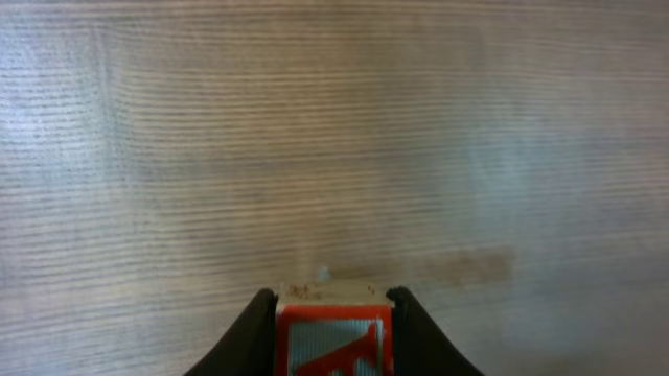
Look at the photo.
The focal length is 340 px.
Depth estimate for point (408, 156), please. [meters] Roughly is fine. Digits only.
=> 0.13
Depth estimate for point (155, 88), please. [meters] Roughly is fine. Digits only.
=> 0.11
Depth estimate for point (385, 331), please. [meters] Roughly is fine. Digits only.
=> 0.08
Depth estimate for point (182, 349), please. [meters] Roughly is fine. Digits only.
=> 0.13
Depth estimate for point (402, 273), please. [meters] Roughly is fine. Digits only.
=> 0.14
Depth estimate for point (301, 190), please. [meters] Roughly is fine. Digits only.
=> 0.13
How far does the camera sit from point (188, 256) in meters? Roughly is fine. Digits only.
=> 0.12
